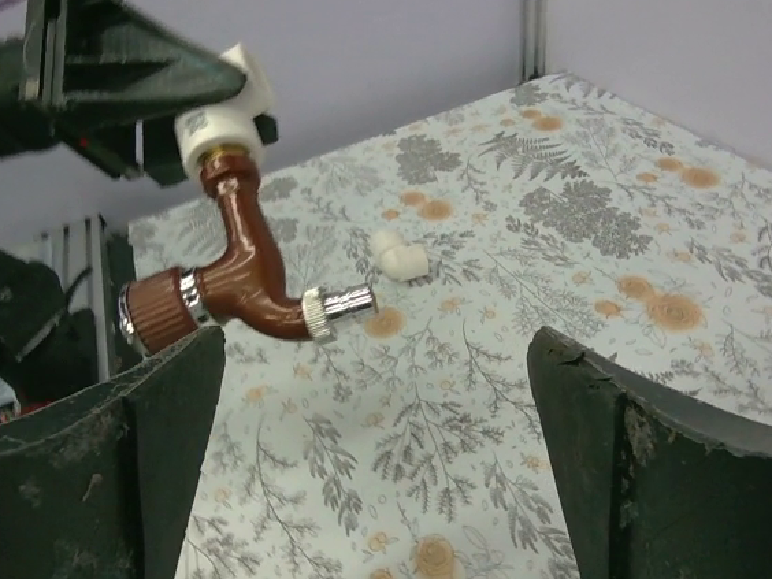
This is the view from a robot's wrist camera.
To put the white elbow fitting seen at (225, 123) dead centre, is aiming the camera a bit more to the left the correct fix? Yes.
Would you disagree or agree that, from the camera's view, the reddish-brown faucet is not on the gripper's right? Agree.
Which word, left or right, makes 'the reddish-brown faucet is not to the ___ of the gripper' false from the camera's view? Left.
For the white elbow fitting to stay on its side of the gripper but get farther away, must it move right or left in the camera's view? Left.
